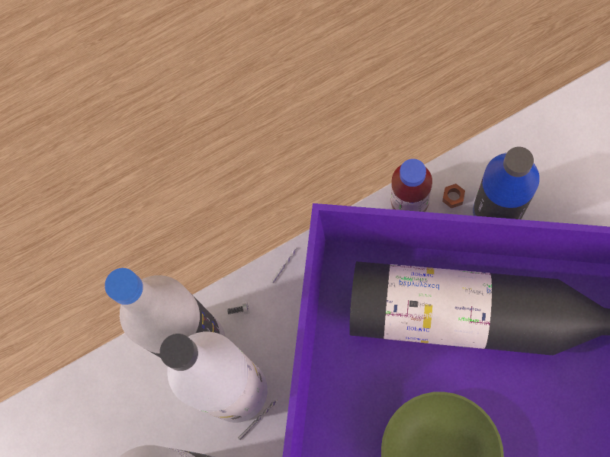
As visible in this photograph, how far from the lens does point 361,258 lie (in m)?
1.004

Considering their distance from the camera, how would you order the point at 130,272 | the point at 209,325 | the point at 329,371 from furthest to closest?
the point at 329,371, the point at 209,325, the point at 130,272

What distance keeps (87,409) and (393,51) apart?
1184mm

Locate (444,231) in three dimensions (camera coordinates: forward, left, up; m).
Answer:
(0.926, -0.161, -0.003)

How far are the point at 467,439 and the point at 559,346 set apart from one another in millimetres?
151

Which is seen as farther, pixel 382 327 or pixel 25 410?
pixel 25 410

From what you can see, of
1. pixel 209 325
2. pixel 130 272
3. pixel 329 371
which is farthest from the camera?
pixel 329 371

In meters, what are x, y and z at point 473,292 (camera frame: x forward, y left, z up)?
(0.891, -0.188, -0.071)

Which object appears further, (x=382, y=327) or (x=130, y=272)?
(x=382, y=327)

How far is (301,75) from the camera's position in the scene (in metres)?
1.862

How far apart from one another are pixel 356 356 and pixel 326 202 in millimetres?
821

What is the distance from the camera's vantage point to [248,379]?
0.827m

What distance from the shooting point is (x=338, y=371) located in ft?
3.162

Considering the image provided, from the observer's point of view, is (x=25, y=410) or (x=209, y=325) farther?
(x=25, y=410)

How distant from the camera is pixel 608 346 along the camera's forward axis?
944mm

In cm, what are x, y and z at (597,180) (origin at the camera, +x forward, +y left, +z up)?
(101.1, -37.1, 6.1)

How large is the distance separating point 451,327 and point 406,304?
0.057 meters

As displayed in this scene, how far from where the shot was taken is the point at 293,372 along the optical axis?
85.1cm

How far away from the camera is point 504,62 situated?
1.826 meters

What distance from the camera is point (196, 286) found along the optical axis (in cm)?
172.7

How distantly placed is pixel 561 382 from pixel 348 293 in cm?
27.3

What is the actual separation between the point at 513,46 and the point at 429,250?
1.002 m

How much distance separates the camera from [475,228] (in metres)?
0.905
